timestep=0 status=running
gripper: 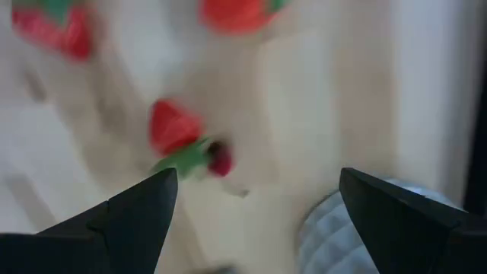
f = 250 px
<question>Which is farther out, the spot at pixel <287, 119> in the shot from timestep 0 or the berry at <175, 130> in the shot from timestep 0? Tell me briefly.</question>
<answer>The more distant is the spot at pixel <287, 119> in the shot from timestep 0.</answer>
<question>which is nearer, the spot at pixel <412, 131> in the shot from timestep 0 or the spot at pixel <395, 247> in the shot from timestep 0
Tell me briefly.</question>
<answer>That's the spot at pixel <395, 247> in the shot from timestep 0.</answer>
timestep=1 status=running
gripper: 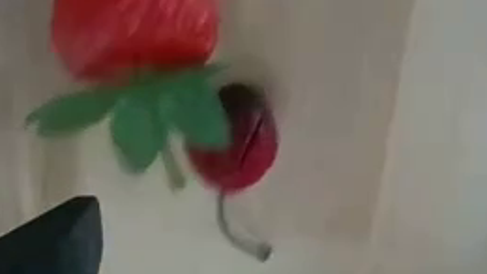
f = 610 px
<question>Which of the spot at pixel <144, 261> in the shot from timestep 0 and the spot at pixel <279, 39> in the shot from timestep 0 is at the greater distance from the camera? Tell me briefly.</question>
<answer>The more distant is the spot at pixel <279, 39> in the shot from timestep 0.</answer>
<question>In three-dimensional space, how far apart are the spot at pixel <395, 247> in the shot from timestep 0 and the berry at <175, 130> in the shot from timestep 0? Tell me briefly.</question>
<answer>About 11.7 cm, straight-line.</answer>
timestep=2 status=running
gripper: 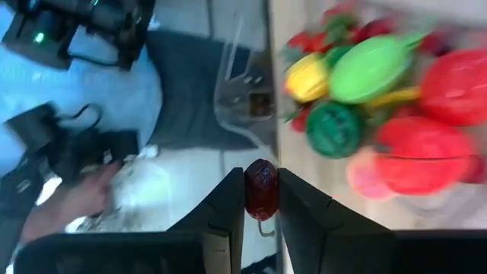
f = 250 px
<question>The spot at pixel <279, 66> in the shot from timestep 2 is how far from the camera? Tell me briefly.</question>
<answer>I'd estimate 36.8 cm.</answer>
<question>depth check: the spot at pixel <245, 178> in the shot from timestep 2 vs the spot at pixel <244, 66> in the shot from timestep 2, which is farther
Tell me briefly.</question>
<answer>the spot at pixel <244, 66> in the shot from timestep 2</answer>
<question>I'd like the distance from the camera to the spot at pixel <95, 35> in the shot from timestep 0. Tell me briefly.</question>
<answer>Estimated at 14.7 cm.</answer>
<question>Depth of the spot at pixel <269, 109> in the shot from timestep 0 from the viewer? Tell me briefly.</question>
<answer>Its depth is about 16.7 cm.</answer>
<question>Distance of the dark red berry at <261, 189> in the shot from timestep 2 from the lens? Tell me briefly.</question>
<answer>9.7 cm, roughly.</answer>
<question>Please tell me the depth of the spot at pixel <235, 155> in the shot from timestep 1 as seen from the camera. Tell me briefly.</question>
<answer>Maybe 13.6 cm.</answer>
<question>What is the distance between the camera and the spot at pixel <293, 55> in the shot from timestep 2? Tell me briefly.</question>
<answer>It's about 31.0 cm away.</answer>
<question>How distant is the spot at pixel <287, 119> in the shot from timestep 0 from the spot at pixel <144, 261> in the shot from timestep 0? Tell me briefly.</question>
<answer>About 12.3 cm, straight-line.</answer>
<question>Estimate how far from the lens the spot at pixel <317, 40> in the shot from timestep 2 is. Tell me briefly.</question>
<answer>Maybe 27.7 cm.</answer>
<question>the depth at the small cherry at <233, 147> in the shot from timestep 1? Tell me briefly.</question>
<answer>It's 13.5 cm away.</answer>
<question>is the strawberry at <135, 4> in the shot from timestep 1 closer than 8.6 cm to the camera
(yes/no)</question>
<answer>No</answer>
